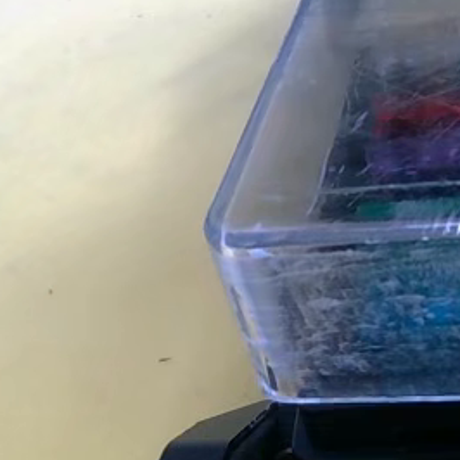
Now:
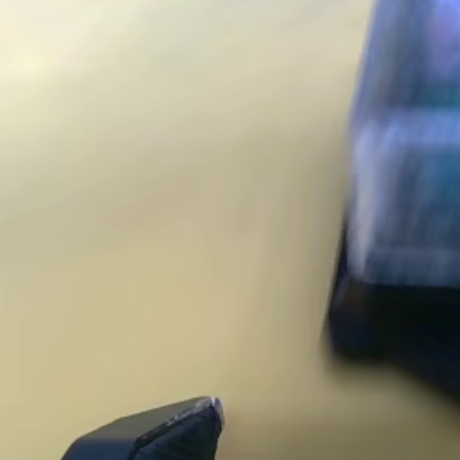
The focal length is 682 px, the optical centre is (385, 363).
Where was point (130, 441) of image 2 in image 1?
on the gripper
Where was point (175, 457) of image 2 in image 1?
on the gripper
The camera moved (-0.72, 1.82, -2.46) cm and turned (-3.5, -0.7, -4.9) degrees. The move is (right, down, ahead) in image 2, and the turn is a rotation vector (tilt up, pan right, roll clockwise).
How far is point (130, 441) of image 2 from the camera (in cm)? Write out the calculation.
Same point in image 1: it moves with the camera, so can't triangulate
Depth ~ 7.4 cm
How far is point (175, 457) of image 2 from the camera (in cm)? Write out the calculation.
Same point in image 1: it moves with the camera, so can't triangulate
Depth ~ 8.0 cm
